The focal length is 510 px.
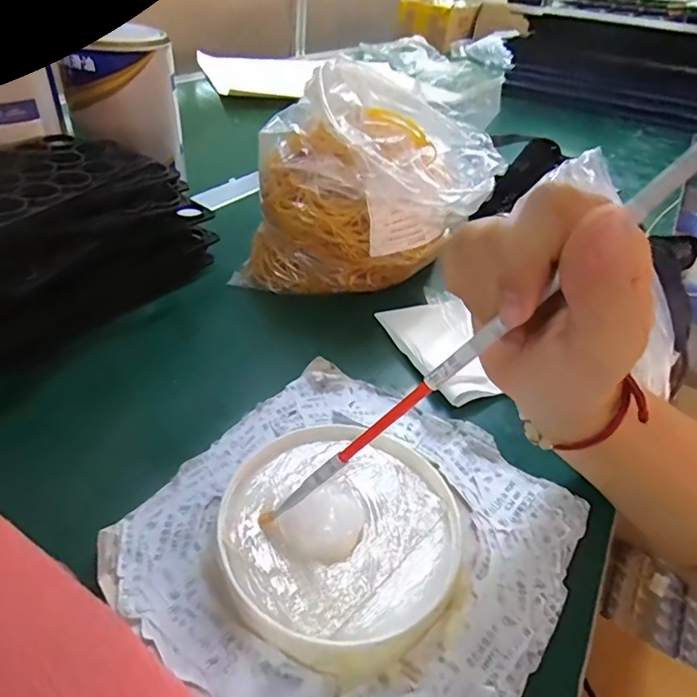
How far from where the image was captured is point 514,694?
21.2 centimetres

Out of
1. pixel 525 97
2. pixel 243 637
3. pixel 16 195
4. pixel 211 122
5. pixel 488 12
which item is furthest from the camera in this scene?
pixel 488 12

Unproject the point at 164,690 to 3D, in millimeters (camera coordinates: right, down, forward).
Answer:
(-71, 132, 196)

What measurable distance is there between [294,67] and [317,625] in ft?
3.98

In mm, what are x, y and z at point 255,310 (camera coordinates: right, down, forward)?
(-79, -32, 430)

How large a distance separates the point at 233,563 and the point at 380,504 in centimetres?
8.1

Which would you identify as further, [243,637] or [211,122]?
[211,122]

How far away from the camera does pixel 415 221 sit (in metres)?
0.40

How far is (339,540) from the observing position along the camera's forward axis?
241 millimetres

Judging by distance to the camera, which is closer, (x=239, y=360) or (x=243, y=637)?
(x=243, y=637)

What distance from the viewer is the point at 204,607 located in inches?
9.06

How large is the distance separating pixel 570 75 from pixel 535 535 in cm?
111.2

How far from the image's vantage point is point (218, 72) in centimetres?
104.1

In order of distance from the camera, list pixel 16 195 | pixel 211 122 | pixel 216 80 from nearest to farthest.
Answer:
1. pixel 16 195
2. pixel 211 122
3. pixel 216 80

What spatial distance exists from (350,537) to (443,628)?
5.8cm

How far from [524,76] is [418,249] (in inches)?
36.59

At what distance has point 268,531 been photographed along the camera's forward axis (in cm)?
24.7

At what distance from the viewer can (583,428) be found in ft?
0.75

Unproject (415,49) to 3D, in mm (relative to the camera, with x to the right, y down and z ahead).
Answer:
(178, -797, 1347)

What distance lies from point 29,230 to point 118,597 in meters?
0.23

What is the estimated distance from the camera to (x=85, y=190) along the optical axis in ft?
1.15

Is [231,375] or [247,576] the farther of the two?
[231,375]

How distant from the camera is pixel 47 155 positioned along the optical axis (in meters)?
0.38
